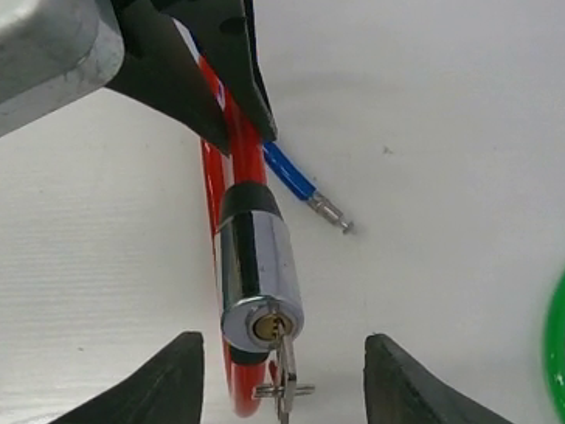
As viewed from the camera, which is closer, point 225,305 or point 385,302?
point 225,305

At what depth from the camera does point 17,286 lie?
359mm

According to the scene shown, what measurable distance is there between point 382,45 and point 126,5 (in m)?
0.291

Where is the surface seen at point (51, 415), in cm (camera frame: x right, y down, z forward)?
(-13.1, 11.6, 33.6)

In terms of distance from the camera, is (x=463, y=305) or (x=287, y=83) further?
(x=287, y=83)

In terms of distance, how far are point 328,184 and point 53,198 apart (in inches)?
6.78

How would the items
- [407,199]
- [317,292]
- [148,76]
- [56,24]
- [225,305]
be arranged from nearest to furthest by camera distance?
[56,24], [225,305], [148,76], [317,292], [407,199]

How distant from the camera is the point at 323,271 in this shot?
0.376 metres

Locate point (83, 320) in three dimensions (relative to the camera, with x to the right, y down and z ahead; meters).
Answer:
(-0.118, 0.064, 0.355)

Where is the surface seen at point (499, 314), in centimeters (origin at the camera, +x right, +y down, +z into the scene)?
(13.6, 6.5, 37.7)

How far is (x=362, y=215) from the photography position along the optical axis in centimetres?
39.1

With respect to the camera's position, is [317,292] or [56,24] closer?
[56,24]

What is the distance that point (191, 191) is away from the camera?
38.7 centimetres

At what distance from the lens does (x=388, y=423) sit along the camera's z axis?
0.344ft

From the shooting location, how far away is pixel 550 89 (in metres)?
0.434

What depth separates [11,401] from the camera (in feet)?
1.104

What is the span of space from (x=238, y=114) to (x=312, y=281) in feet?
0.513

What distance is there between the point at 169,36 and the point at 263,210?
0.215 feet

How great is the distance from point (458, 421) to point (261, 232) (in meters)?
0.110

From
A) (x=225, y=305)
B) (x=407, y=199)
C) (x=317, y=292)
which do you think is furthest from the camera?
(x=407, y=199)

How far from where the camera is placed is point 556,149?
0.419m

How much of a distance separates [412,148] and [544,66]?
0.397 feet

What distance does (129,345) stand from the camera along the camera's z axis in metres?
0.352
